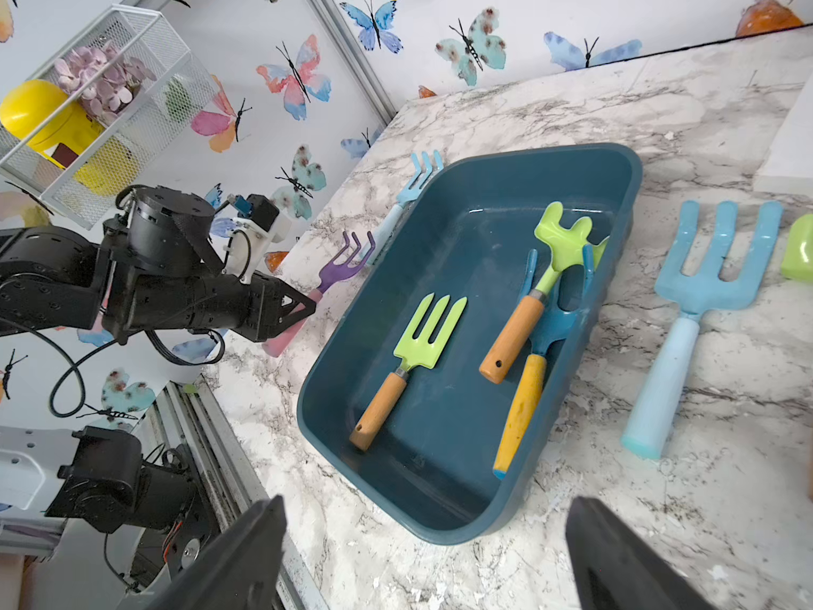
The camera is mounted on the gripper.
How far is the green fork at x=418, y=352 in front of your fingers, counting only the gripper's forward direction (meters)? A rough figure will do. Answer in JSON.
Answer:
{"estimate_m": 0.28}
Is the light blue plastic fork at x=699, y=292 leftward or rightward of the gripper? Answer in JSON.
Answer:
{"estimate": "right"}
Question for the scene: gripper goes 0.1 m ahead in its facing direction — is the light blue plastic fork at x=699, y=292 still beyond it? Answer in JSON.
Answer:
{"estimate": true}
